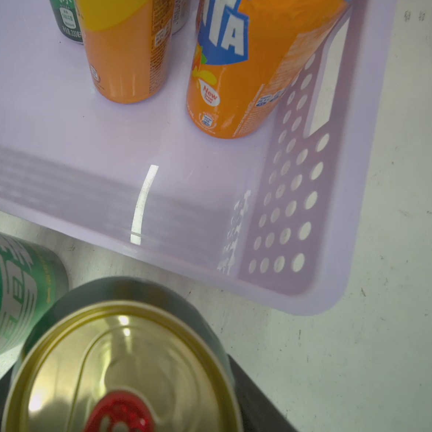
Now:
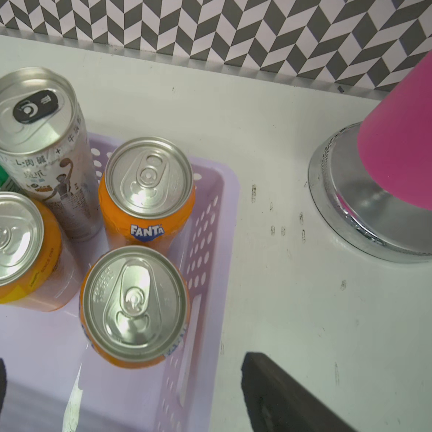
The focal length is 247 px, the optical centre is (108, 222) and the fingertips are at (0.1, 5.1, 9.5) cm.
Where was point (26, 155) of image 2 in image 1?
out of view
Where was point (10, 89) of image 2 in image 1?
out of view
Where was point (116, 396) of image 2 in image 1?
[197, 176]
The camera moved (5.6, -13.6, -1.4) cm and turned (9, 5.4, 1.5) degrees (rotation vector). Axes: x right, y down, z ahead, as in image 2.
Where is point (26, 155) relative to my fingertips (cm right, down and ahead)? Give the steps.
Same point in image 1: out of view, so can't triangulate
Depth ~ 12.7 cm
Right of the camera = (x - centre x) * depth / focal length = (26 - 108) * 12.7 / 247 = -4.2 cm
Down from the camera = (y - centre y) * depth / focal length = (155 - 222) * 12.7 / 247 = -3.4 cm
Offset = (right, down, depth) - fingertips = (-4.2, -3.4, 12.7) - (0.1, 5.1, 9.5) = (-4.3, -8.5, 3.2) cm
If I closed now, would that point be between the fingertips? no
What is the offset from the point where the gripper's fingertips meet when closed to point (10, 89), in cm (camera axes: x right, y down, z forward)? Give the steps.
Same point in image 1: out of view, so can't triangulate
Depth ~ 13.8 cm
Right of the camera ~ -5.5 cm
Down from the camera ~ -7.0 cm
Offset = (right, down, depth) - fingertips = (-5.5, -7.0, 13.8) - (0.1, 5.1, 9.5) = (-5.6, -12.1, 4.3) cm
If I closed now, would that point be between the fingertips? no
